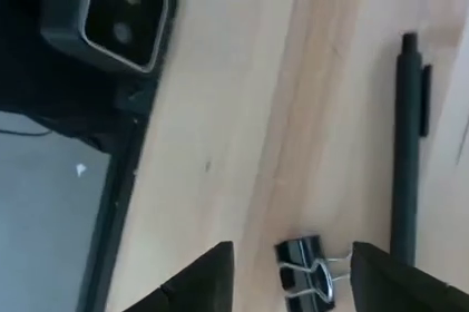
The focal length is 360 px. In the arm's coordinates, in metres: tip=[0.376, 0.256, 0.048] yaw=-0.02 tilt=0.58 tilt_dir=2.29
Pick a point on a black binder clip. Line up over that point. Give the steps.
Black binder clip: at (309, 280)
Where the gripper would land: (337, 246)
Gap right in the picture ~ -0.012 m
Gap up in the picture ~ -0.014 m
Picture right, in the arm's axes = (cos(yaw), sin(yaw)) = (cos(-0.02), sin(-0.02)) = (1.000, -0.020)
Picture up, in the arm's axes = (-sin(yaw), cos(yaw)) = (0.020, 1.000)
Move = gap right * picture right + gap up * picture up = -0.012 * (1.000, -0.020) + (-0.014) * (0.020, 1.000) = (-0.012, -0.014) m
New position = tip + move = (0.376, 0.256) + (-0.012, -0.014) = (0.364, 0.242) m
Length of the move = sqrt((-0.012)**2 + (-0.014)**2) = 0.018 m
Lined up to begin with (within 0.02 m)? 0.018 < 0.02, so yes
